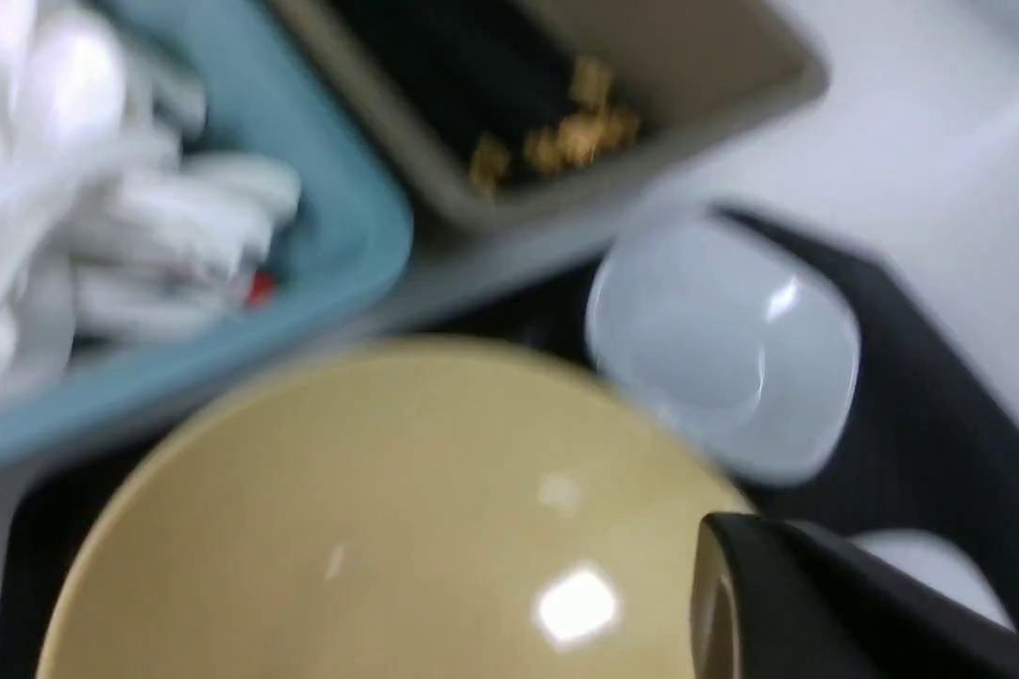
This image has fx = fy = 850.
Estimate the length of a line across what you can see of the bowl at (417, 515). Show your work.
True span ≈ 19.2 cm
Edge pixels: (106, 509), (742, 509)
Span in the image = 742 - 106 = 636 px
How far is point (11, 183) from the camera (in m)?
0.249
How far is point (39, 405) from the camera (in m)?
0.218
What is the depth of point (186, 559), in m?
0.249
